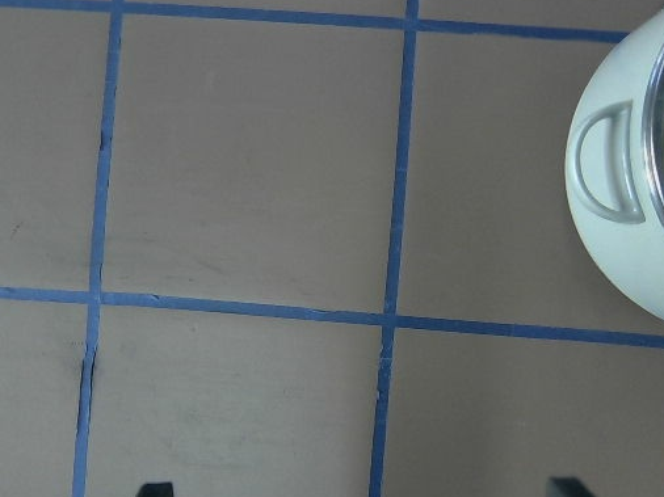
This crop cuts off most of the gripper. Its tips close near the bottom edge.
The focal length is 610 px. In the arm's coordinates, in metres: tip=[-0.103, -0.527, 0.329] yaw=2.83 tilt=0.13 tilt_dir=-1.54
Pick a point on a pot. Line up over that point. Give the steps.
Pot: pixel (647, 130)
Going straight down, the gripper lands at: (342, 355)
Gap right in the picture ≈ 0.173 m
Gap up in the picture ≈ 0.142 m
Picture right, in the arm's axes = (cos(yaw), sin(yaw)) = (cos(2.83), sin(2.83)) = (-0.952, 0.307)
Picture up, in the arm's axes = (-sin(yaw), cos(yaw)) = (-0.307, -0.952)
Move = gap right × picture right + gap up × picture up = 0.173 × (-0.952, 0.307) + 0.142 × (-0.307, -0.952) = (-0.208, -0.082) m
Target = tip + move = (-0.103, -0.527) + (-0.208, -0.082) = (-0.311, -0.609) m
Distance to move = √((-0.208)² + (-0.082)²) = 0.224 m
Lined up already (within 0.02 m)? 0.224 ≥ 0.02, so no
